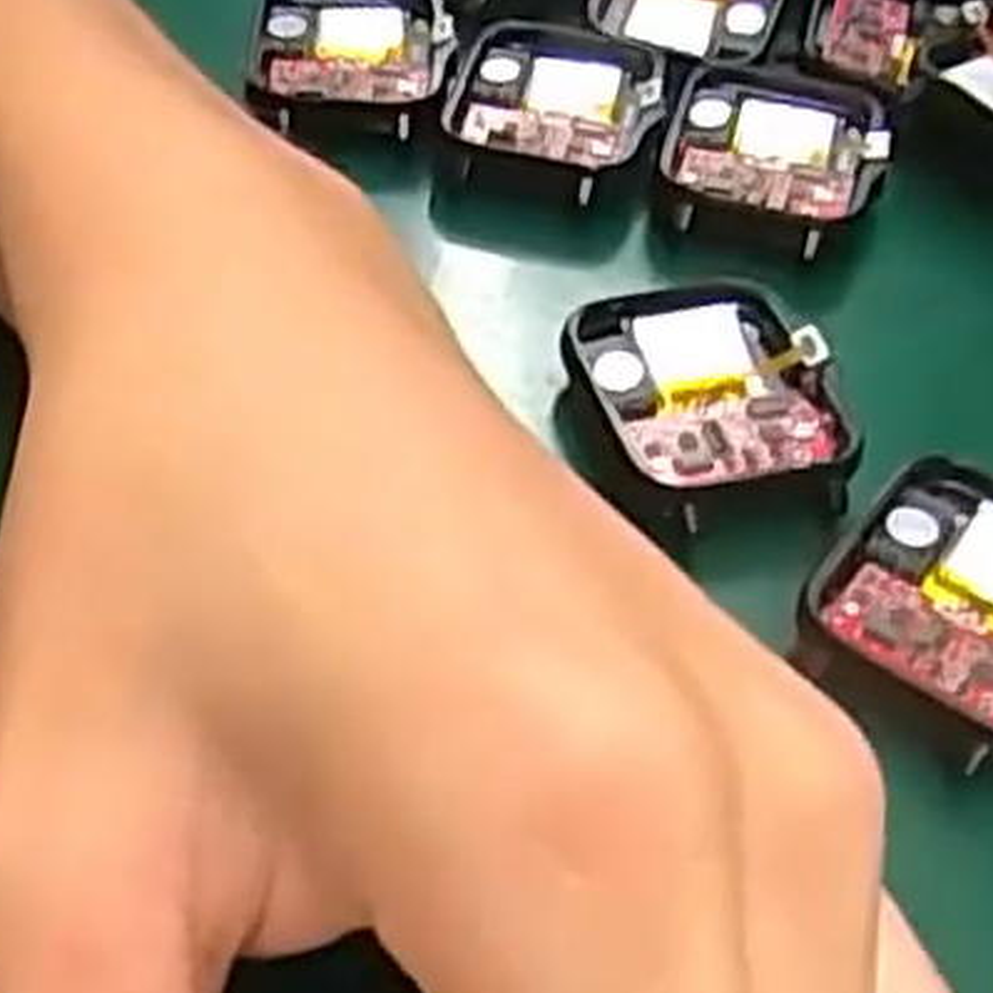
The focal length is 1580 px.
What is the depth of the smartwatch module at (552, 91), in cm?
29.1
